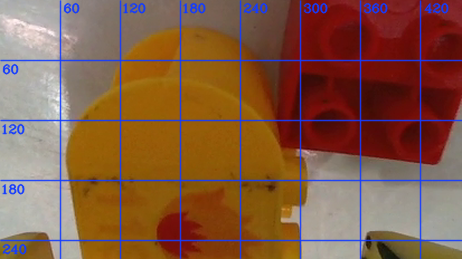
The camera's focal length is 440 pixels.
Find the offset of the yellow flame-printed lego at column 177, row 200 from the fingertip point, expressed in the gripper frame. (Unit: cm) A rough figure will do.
1 centimetre to the left, 2 centimetres up and 1 centimetre back in the gripper frame.
